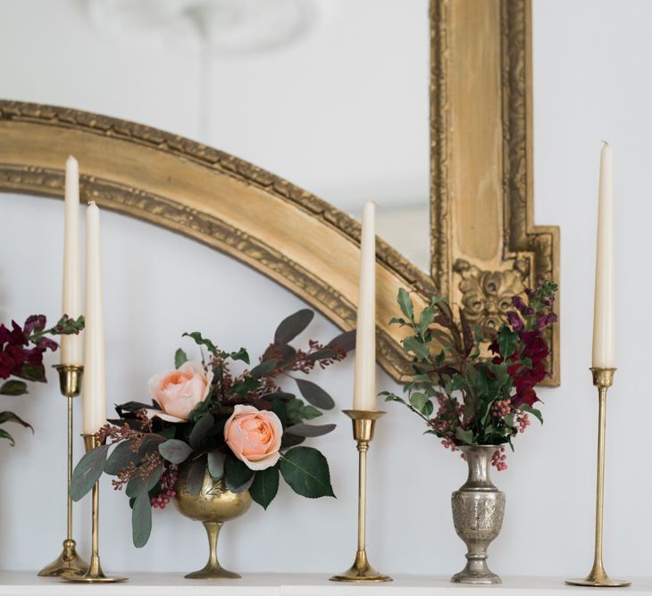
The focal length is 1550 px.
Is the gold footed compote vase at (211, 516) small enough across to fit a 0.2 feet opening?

No

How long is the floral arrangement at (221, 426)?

Roughly 1.1 feet

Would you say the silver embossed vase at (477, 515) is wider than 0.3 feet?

No

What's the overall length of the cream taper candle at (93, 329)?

Roughly 0.8 feet

